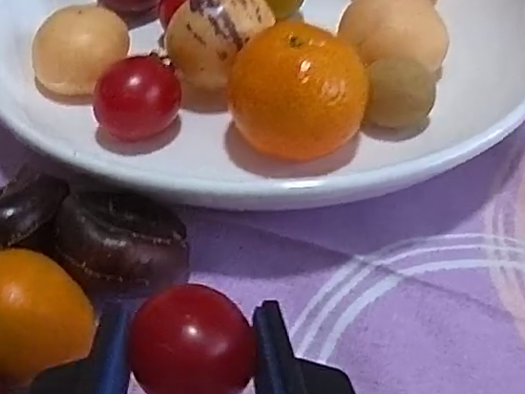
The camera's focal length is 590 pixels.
the orange fruit at x=295, y=82 vs the white plate at x=496, y=74 nearer camera:
the orange fruit
width (the orange fruit at x=295, y=82):
1.8 in
spatial distance the white plate at x=496, y=74 to the orange fruit at x=295, y=82:
3.9 in
